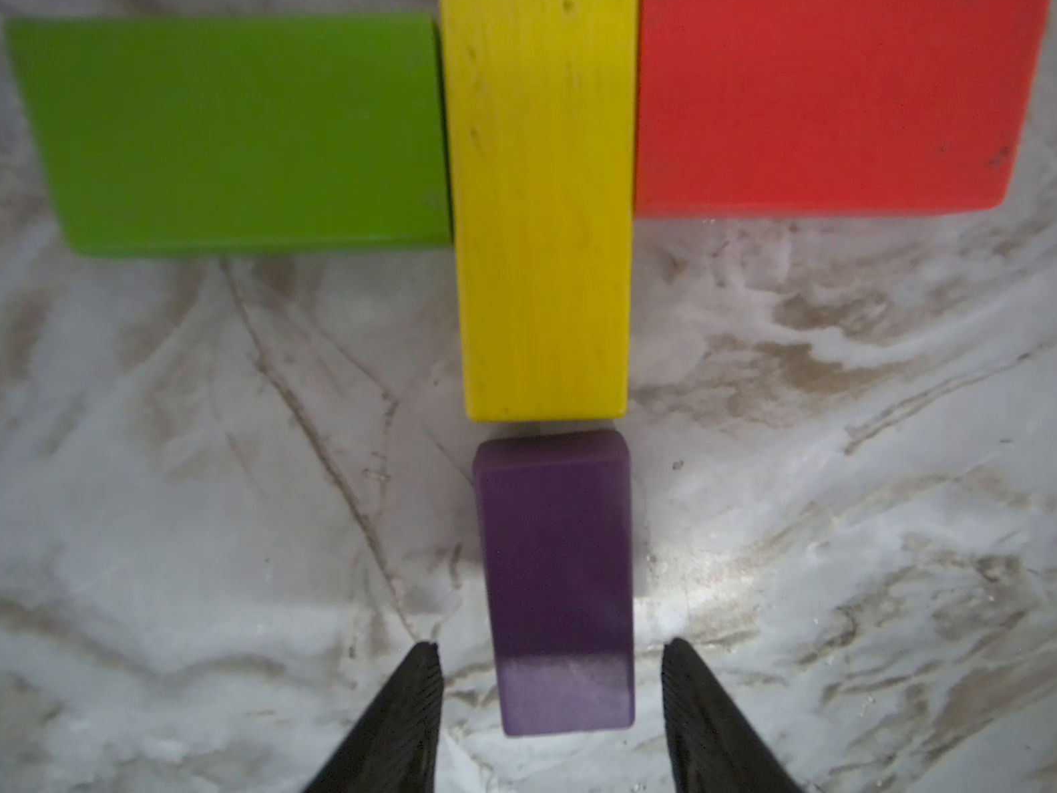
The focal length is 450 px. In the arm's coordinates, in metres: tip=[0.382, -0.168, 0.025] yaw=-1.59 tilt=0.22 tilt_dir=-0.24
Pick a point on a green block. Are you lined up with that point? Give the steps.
Green block: pixel (234, 133)
Going straight down, the gripper lands at: (553, 661)
Offset right in the image ≈ -0.048 m
Offset up in the image ≈ 0.093 m
Image right, in the arm's axes = (cos(yaw), sin(yaw)) = (cos(-1.59), sin(-1.59)) = (-0.019, -1.000)
Image up, in the arm's axes = (-sin(yaw), cos(yaw)) = (1.000, -0.019)
Move = offset right × image right + offset up × image up = -0.048 × (-0.019, -1.000) + 0.093 × (1.000, -0.019) = (0.094, 0.046) m
New position = tip + move = (0.382, -0.168) + (0.094, 0.046) = (0.476, -0.122) m
Length of the move = √(0.094² + 0.046²) = 0.105 m
Lined up (within 0.02 m)? 0.105 ≥ 0.02, so no
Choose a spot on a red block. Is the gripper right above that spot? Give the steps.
Red block: pixel (821, 103)
Going straight down, the gripper lands at: (553, 661)
Offset right in the image ≈ 0.040 m
Offset up in the image ≈ 0.098 m
Image right, in the arm's axes = (cos(yaw), sin(yaw)) = (cos(-1.59), sin(-1.59)) = (-0.019, -1.000)
Image up, in the arm's axes = (-sin(yaw), cos(yaw)) = (1.000, -0.019)
Move = offset right × image right + offset up × image up = 0.040 × (-0.019, -1.000) + 0.098 × (1.000, -0.019) = (0.097, -0.042) m
New position = tip + move = (0.382, -0.168) + (0.097, -0.042) = (0.479, -0.210) m
Length of the move = √(0.097² + (-0.042)²) = 0.106 m
Lined up (within 0.02 m)? 0.106 ≥ 0.02, so no
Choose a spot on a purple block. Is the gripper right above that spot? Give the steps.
Purple block: pixel (556, 580)
Going straight down, the gripper lands at: (553, 661)
Offset right in the image ≈ 0.001 m
Offset up in the image ≈ 0.020 m
Image right, in the arm's axes = (cos(yaw), sin(yaw)) = (cos(-1.59), sin(-1.59)) = (-0.019, -1.000)
Image up, in the arm's axes = (-sin(yaw), cos(yaw)) = (1.000, -0.019)
Move = offset right × image right + offset up × image up = 0.001 × (-0.019, -1.000) + 0.020 × (1.000, -0.019) = (0.020, -0.001) m
New position = tip + move = (0.382, -0.168) + (0.020, -0.001) = (0.402, -0.169) m
Length of the move = √(0.020² + (-0.001)²) = 0.02002 m
Lined up (within 0.02 m)? 0.02002 ≥ 0.02, so no
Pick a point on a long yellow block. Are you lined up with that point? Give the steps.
Long yellow block: pixel (543, 200)
Going straight down, the gripper lands at: (553, 661)
Offset right in the image ≈ -0.002 m
Offset up in the image ≈ 0.085 m
Image right, in the arm's axes = (cos(yaw), sin(yaw)) = (cos(-1.59), sin(-1.59)) = (-0.019, -1.000)
Image up, in the arm's axes = (-sin(yaw), cos(yaw)) = (1.000, -0.019)
Move = offset right × image right + offset up × image up = -0.002 × (-0.019, -1.000) + 0.085 × (1.000, -0.019) = (0.085, 0.000) m
New position = tip + move = (0.382, -0.168) + (0.085, 0.000) = (0.467, -0.168) m
Length of the move = √(0.085² + 0.000²) = 0.085 m
Lined up (within 0.02 m)? 0.085 ≥ 0.02, so no
